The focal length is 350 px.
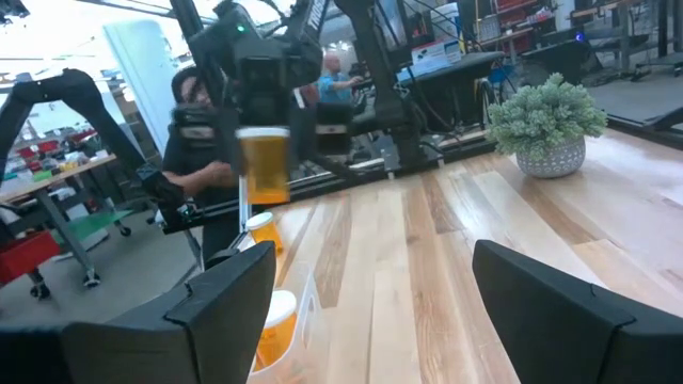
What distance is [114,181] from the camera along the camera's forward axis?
3.624m

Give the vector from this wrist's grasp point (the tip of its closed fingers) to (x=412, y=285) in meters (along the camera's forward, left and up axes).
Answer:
(0.285, -0.068, -0.084)

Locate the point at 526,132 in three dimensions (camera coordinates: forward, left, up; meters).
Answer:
(0.471, -0.251, 0.085)

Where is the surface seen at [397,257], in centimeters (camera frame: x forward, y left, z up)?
(45.7, -7.2, -8.3)

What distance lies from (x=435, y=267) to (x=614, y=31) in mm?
4717

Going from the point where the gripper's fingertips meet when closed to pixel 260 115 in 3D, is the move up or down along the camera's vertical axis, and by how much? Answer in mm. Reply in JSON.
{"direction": "up", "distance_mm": 100}

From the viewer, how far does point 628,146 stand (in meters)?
0.546

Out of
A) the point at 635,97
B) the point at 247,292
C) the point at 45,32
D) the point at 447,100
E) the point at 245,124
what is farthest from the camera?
the point at 45,32

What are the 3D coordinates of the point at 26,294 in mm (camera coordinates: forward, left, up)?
(3304, 3050, -963)

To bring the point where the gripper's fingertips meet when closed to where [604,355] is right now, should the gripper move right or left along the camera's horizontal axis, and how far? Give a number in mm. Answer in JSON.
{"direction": "right", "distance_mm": 35}

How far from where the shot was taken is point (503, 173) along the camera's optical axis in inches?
23.52

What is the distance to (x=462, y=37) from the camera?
4.524 ft

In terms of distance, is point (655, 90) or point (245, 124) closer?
point (245, 124)

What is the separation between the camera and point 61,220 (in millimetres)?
3145

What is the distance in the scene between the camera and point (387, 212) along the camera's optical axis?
1.952ft

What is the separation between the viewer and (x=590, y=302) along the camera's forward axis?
0.066m

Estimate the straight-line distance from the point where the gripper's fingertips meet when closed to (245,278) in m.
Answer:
0.043

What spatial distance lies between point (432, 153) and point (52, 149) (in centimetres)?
399.2

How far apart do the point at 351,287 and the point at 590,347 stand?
0.375 metres

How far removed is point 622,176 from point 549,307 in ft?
1.719

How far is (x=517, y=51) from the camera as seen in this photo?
4.182 meters

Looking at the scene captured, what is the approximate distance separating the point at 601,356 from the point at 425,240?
41.9 centimetres

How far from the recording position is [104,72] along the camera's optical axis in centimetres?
408.7

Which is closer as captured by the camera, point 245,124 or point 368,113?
point 245,124

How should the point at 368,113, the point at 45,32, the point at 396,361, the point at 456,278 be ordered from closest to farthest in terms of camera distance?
the point at 396,361
the point at 456,278
the point at 368,113
the point at 45,32

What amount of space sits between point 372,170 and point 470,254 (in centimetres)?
38.7

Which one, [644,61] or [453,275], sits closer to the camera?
[453,275]
